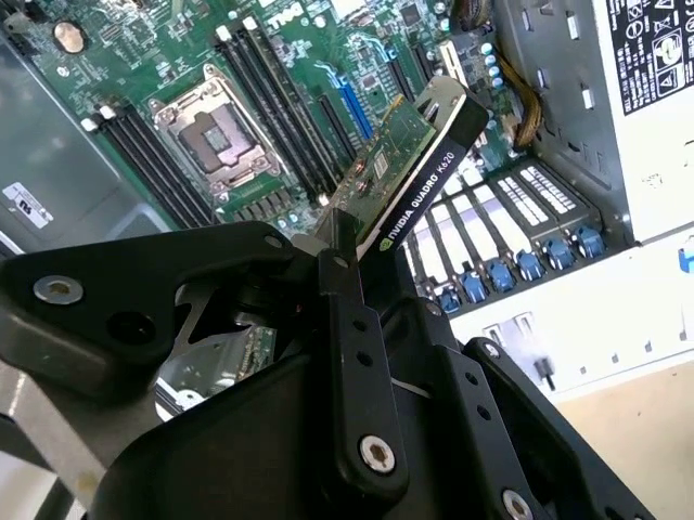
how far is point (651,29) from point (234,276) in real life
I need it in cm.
Roughly 21.8cm in a straight line.
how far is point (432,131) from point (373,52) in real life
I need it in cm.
Roughly 23.1cm in a straight line.
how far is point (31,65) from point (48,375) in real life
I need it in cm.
Roughly 37.0cm in a straight line.
